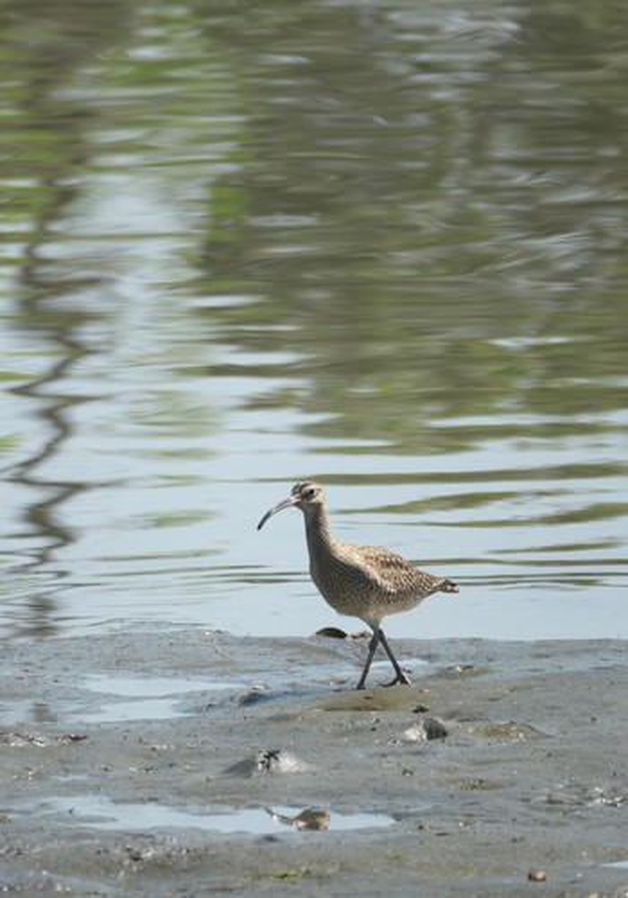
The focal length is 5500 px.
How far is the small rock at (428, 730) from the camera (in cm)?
1692.2
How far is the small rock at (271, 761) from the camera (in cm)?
1584.4
